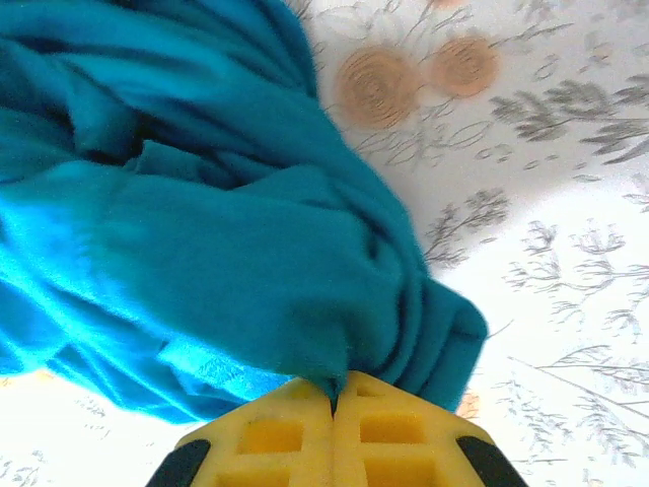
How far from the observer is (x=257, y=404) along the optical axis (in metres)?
0.075

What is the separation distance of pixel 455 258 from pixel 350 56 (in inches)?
4.28

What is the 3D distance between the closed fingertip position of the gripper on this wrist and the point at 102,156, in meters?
0.121

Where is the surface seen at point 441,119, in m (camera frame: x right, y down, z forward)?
(0.053, -0.058, 0.183)

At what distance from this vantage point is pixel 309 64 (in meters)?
0.188

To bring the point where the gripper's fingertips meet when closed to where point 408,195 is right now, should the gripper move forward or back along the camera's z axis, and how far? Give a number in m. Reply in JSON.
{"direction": "forward", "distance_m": 0.097}

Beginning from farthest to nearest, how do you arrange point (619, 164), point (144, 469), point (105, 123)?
point (144, 469)
point (619, 164)
point (105, 123)

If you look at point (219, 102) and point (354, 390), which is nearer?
point (354, 390)

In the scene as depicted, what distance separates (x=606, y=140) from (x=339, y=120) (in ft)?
0.392

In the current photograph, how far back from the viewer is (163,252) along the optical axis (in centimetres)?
8.9

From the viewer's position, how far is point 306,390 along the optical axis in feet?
0.267

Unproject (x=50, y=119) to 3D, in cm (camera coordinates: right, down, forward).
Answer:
(-11.0, -4.9, 15.5)

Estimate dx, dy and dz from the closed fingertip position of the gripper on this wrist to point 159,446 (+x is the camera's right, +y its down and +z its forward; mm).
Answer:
(-103, 88, 145)

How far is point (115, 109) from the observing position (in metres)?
0.151

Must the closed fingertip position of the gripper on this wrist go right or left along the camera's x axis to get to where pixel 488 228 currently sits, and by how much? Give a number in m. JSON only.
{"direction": "right", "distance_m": 0.074}

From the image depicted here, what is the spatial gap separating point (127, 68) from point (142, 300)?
112mm

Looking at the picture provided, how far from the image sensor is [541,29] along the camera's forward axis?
171 mm

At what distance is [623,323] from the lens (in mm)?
180

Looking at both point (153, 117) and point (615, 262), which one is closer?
point (153, 117)

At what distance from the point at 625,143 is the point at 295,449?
0.186 m

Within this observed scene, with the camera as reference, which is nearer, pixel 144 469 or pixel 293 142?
pixel 293 142

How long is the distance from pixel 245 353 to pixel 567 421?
0.598 feet

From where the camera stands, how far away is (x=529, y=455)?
0.643 ft

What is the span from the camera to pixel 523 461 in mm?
197

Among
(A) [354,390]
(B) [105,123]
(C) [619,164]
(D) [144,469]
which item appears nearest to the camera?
(A) [354,390]

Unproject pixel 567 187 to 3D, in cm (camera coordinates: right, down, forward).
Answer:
(10.8, -2.5, 17.7)

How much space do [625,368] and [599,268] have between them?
0.049m
